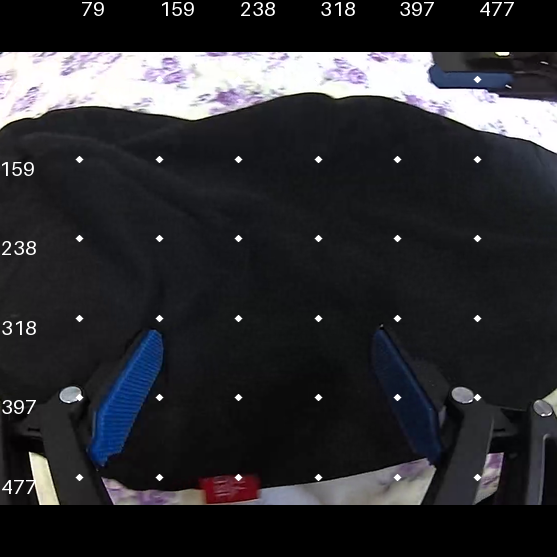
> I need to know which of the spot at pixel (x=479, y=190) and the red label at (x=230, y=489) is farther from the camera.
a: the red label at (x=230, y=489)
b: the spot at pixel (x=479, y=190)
b
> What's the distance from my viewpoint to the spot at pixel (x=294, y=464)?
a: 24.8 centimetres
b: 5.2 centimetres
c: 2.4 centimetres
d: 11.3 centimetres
d
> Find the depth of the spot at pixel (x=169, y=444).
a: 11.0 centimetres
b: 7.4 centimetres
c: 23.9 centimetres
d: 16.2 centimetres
a
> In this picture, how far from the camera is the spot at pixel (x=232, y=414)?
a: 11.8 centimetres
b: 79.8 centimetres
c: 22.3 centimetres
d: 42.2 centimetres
a
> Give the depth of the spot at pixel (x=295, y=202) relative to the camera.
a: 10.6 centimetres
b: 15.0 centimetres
b
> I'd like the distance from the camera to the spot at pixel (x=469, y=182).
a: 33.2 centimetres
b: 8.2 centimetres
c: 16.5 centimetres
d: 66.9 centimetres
c
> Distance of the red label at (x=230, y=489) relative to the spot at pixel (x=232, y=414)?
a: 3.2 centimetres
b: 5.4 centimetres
a
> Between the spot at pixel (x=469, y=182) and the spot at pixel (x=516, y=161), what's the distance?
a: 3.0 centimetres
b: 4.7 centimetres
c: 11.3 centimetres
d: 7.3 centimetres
d
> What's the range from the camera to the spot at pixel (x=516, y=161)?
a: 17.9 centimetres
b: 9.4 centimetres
a
